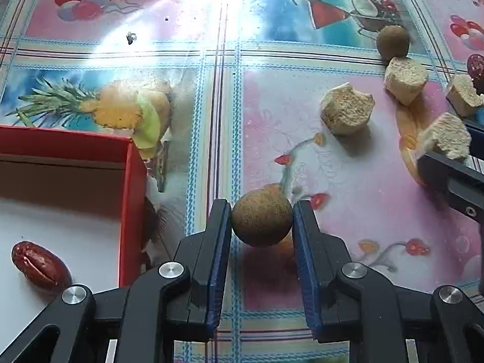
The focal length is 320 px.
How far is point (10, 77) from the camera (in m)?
0.156
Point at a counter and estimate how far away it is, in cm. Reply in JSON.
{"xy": [181, 13], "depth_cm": 19.7}
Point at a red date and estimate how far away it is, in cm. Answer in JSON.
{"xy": [41, 267], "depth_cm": 9.7}
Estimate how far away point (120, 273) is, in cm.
9.3
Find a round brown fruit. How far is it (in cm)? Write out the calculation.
Position in the image: (263, 223)
Endpoints: (252, 190), (272, 245)
Size in the image = sqrt((272 - 252)**2 + (245 - 190)**2) = 59 px
Physical size ~ 2.2 cm
Distance from the camera = focal length * physical size / size in the image = 320 * 2.2 / 59 = 11.9 cm
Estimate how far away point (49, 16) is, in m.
0.173
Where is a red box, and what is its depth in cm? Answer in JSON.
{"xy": [131, 206], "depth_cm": 11.0}
